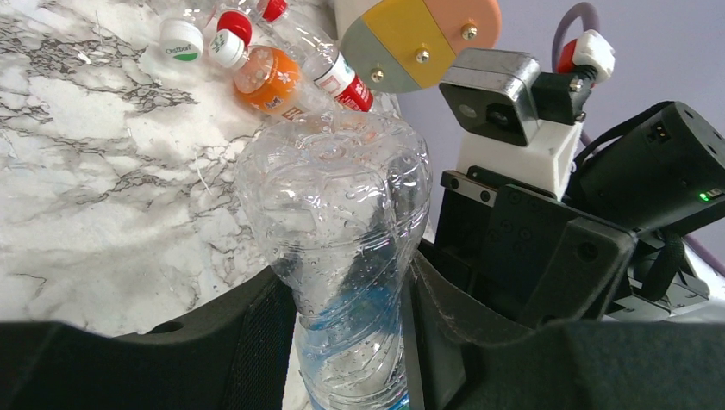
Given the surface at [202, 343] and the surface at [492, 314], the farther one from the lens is the surface at [492, 314].
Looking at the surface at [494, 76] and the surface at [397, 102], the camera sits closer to the surface at [494, 76].
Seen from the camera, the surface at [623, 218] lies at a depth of 199 mm.
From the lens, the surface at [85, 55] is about 272 mm away.
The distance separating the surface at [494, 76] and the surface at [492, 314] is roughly 115 mm.
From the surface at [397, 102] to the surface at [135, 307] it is 686 mm.
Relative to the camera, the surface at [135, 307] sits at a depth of 260 mm.
